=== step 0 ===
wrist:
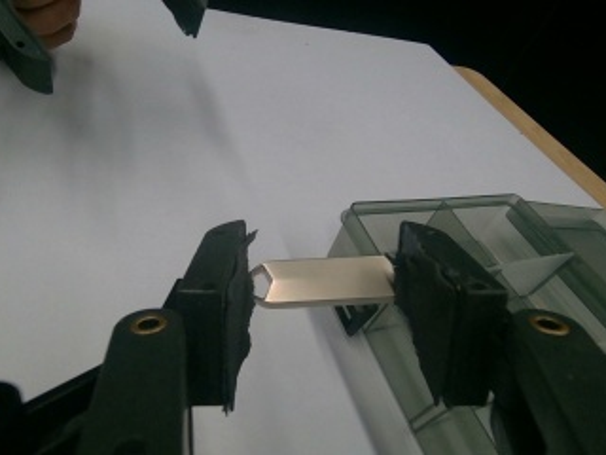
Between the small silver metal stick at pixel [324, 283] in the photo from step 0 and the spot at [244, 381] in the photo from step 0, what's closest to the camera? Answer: the small silver metal stick at pixel [324, 283] in the photo from step 0
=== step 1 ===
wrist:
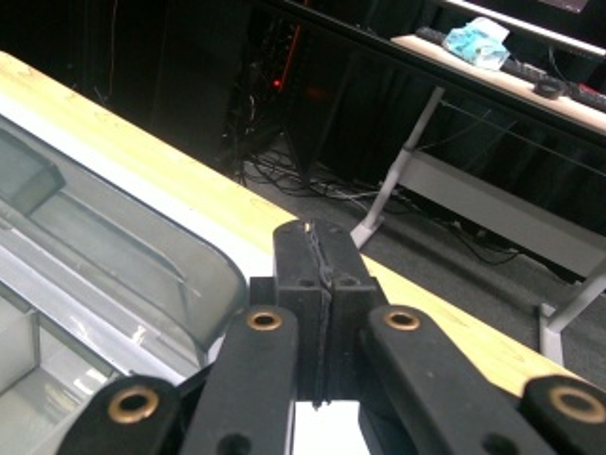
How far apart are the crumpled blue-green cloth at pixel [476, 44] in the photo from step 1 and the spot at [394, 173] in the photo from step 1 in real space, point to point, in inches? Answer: about 21.6 inches
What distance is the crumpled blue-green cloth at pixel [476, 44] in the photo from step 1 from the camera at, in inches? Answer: about 41.4 inches
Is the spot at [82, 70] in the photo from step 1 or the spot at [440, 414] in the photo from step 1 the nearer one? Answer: the spot at [440, 414] in the photo from step 1
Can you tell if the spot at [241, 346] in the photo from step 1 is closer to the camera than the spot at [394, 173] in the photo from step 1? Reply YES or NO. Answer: YES
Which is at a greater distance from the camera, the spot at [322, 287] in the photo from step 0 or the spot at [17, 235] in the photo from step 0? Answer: the spot at [17, 235] in the photo from step 0
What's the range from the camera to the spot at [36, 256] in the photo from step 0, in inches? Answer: about 7.2 inches
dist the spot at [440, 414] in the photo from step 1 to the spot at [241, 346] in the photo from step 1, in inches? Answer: about 1.2 inches
